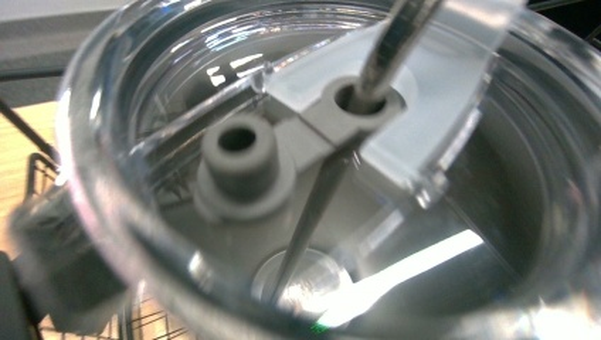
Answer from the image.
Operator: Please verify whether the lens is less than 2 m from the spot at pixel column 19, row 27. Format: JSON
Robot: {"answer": true}
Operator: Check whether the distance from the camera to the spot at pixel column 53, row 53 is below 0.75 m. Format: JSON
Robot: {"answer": false}
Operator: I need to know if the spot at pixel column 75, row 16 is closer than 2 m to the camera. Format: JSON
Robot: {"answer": true}
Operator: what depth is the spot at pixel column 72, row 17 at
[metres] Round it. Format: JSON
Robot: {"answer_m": 1.3}
